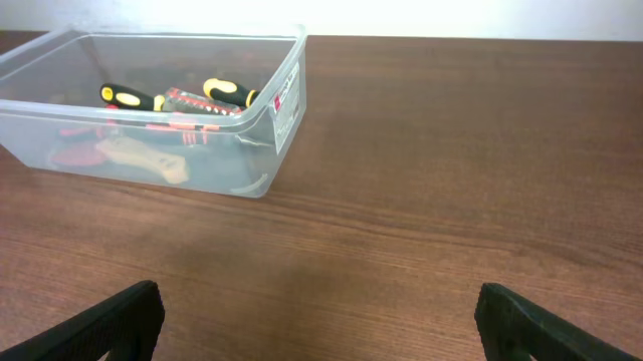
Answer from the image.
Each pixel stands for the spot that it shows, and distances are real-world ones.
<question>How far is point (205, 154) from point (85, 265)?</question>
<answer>138 millimeters.</answer>
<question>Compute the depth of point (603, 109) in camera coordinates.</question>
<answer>374 millimeters.</answer>
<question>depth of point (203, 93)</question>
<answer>453 millimeters.</answer>
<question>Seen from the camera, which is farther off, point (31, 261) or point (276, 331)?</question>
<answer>Point (31, 261).</answer>
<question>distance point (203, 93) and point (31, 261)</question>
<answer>272 millimeters.</answer>
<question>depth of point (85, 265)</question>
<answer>272 millimeters.</answer>
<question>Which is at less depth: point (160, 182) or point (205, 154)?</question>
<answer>Point (205, 154).</answer>
